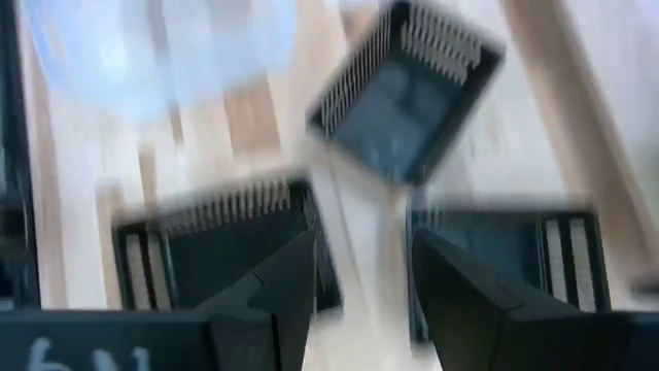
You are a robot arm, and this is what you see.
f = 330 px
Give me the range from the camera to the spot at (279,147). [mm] 326 mm.
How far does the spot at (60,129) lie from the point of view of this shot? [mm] 324 mm.
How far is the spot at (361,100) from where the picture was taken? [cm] 33.7 cm.
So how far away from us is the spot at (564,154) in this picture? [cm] 33.1 cm.
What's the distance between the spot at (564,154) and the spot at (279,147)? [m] 0.282 m.
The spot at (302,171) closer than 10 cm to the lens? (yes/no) No.
